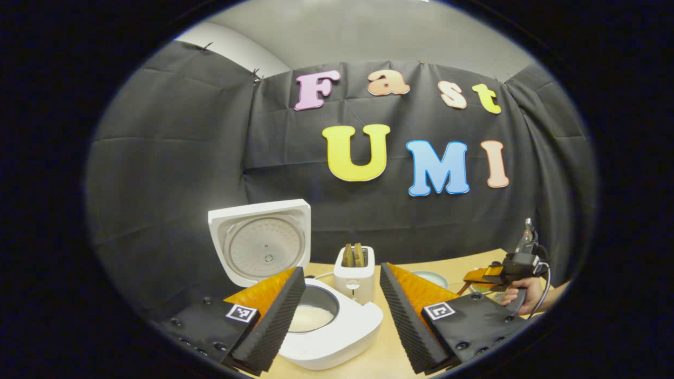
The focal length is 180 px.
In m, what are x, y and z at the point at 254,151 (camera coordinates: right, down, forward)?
(-0.527, -0.274, 0.987)

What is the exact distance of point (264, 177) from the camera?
0.974 meters

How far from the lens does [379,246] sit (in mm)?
873

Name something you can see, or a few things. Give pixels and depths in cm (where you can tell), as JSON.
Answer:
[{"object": "white rice cooker", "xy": [344, 325]}, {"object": "white toaster", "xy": [354, 274], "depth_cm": 49.3}]

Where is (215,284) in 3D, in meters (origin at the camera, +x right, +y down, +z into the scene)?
(-0.683, 0.592, 0.639)

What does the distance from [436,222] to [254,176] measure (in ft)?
3.598

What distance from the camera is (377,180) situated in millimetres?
860

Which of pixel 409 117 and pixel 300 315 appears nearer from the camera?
pixel 300 315

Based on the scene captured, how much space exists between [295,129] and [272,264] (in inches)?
32.88

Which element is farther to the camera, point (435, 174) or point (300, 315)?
point (435, 174)

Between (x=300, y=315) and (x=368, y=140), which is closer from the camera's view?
(x=300, y=315)

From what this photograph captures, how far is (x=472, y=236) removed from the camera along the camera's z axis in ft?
2.420

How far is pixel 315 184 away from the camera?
924 millimetres

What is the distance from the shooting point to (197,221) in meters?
0.646

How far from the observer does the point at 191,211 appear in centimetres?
62.4

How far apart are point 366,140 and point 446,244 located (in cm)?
79.5

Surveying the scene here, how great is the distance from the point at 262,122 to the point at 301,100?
301mm

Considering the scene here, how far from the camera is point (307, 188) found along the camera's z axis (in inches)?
36.70
